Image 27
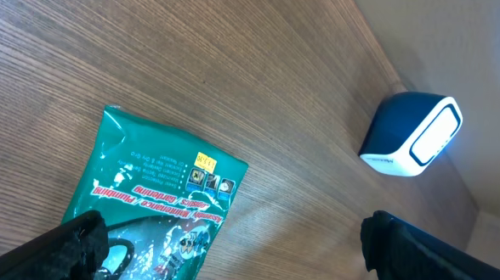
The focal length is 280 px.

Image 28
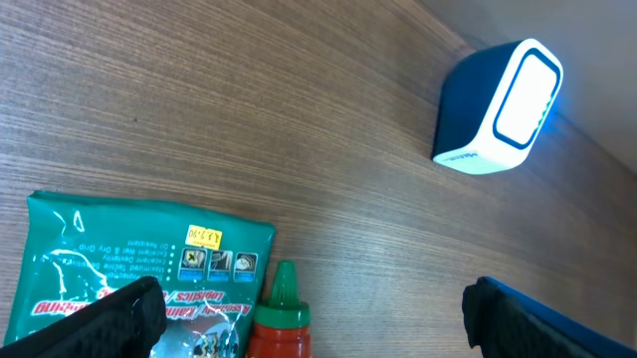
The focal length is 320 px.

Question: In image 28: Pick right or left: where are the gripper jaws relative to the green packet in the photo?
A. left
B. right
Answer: B

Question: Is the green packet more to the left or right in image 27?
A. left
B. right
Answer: A

